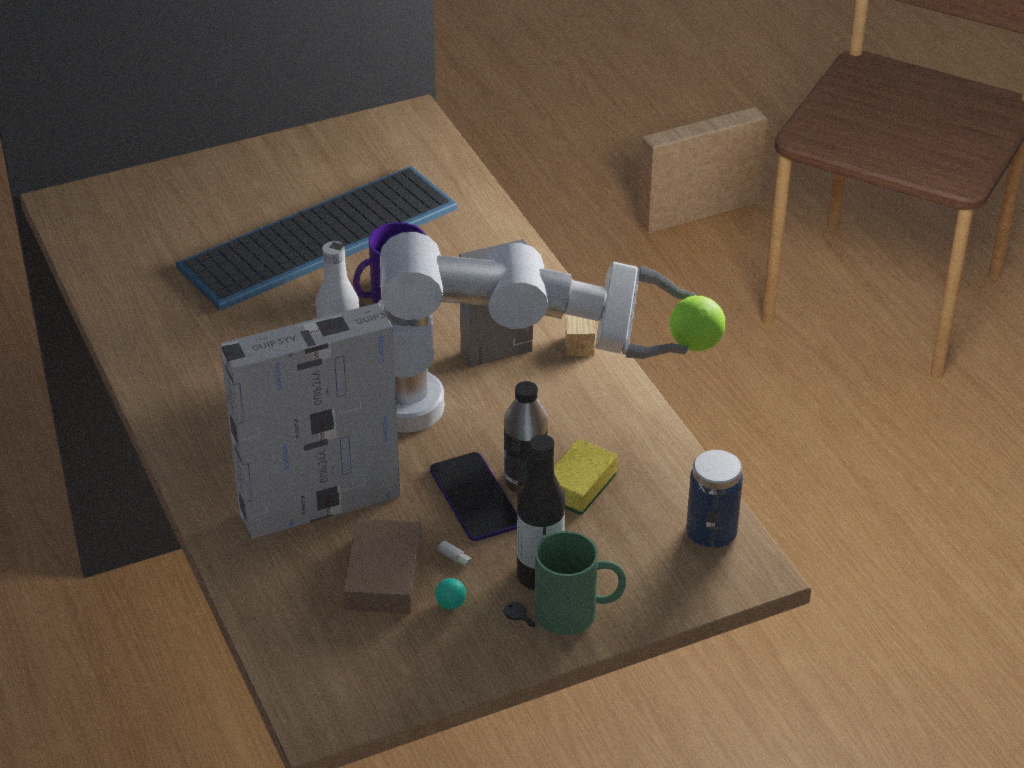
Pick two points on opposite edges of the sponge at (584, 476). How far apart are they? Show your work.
True size ≈ 7.0 cm
Endpoints: (562, 457), (601, 490)
Size in the image = √((601 − 562)² + (490 − 457)²) = 51 px
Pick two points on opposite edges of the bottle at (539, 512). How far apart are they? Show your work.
True size ≈ 5.9 cm
Endpoints: (517, 512), (564, 512)
Size in the image = 564 − 517 = 47 px
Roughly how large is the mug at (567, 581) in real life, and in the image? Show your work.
True size ≈ 11.2 cm
Endpoints: (535, 614), (597, 552)
Size in the image = √((597 − 535)² + (614 − 552)²) = 88 px
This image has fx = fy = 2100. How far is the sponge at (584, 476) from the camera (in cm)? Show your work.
Distance from the camera = focal length × true size ÷ size in the image = 2100 × 7.0 ÷ 51 = 288.2 cm
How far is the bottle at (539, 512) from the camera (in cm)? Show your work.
Distance from the camera = focal length × true size ÷ size in the image = 2100 × 5.9 ÷ 47 = 263.6 cm
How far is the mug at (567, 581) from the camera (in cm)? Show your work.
Distance from the camera = focal length × true size ÷ size in the image = 2100 × 11.2 ÷ 88 = 267.3 cm
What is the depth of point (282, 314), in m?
3.123
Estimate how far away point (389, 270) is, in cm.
277.1
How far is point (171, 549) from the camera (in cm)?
397.1
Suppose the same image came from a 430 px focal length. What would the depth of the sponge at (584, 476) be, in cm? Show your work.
Distance from the camera = focal length × true size ÷ size in the image = 430 × 7.0 ÷ 51 = 59.0 cm
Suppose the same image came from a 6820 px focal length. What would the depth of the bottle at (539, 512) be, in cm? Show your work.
Distance from the camera = focal length × true size ÷ size in the image = 6820 × 5.9 ÷ 47 = 856.1 cm
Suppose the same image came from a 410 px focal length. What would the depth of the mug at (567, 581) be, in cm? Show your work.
Distance from the camera = focal length × true size ÷ size in the image = 410 × 11.2 ÷ 88 = 52.2 cm
